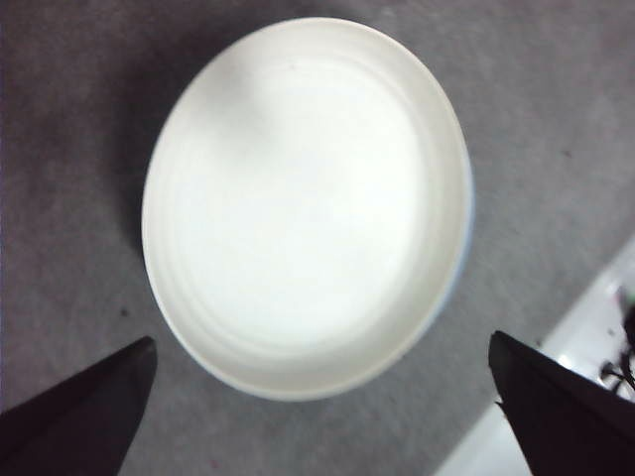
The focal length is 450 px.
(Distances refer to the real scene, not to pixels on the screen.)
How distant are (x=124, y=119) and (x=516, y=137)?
27.8cm

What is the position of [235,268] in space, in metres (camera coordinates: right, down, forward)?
(-0.051, 0.017, 0.257)

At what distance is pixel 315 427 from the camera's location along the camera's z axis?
301 millimetres

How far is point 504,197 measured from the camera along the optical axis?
1.158ft

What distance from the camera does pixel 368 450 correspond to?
325 millimetres

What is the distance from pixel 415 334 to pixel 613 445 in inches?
8.67

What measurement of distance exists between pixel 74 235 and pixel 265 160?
0.340ft

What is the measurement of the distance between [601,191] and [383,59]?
10.31 inches

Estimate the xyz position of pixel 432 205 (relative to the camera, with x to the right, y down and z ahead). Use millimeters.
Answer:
(73, -22, 306)

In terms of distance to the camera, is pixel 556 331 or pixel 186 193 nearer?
pixel 186 193

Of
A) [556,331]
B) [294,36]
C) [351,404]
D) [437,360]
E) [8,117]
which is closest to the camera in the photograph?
[8,117]

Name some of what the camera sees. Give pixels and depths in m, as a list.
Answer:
- white plate (303, 198): 0.268 m

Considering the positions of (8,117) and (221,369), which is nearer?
(8,117)

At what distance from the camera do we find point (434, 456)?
354mm

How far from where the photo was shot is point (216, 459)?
0.272 meters

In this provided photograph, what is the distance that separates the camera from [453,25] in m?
0.310

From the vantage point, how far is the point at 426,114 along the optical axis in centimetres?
28.9

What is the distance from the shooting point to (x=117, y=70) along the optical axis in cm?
22.1
